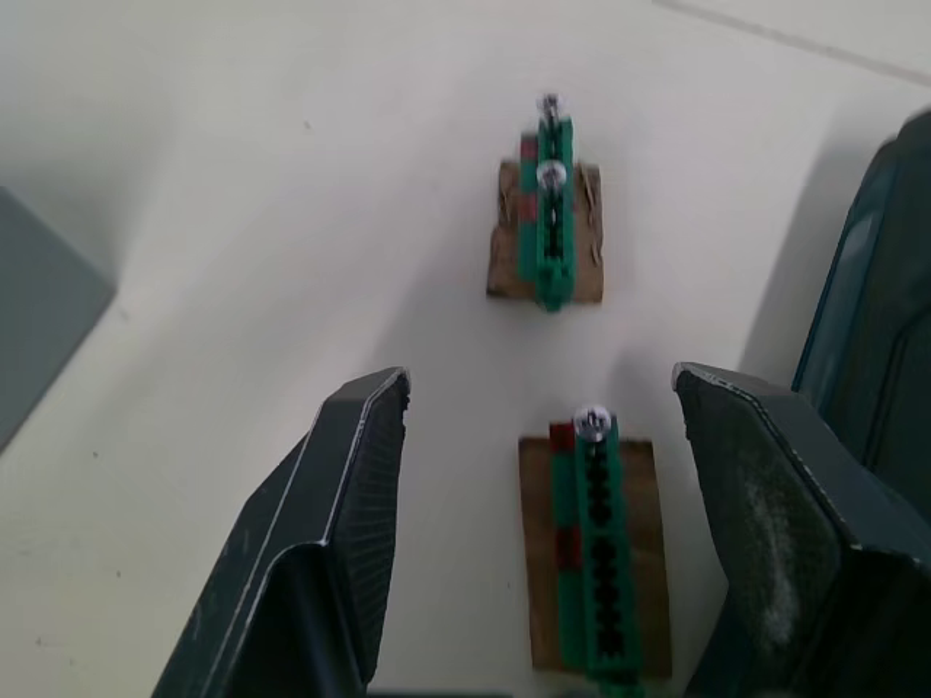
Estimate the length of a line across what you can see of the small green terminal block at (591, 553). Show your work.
Physical size ≈ 1.3 cm
Endpoints: (558, 557), (629, 550)
Size in the image = √((629 − 558)² + (557 − 550)²) = 71 px
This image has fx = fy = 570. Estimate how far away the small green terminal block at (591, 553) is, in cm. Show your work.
Distance from the camera = focal length × physical size / size in the image = 570 × 1.3 / 71 = 10.4 cm
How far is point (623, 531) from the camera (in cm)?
10.5
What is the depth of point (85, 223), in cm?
14.9
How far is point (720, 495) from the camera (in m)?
0.090
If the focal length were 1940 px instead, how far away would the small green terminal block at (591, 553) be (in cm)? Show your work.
Distance from the camera = focal length × physical size / size in the image = 1940 × 1.3 / 71 = 35.5 cm
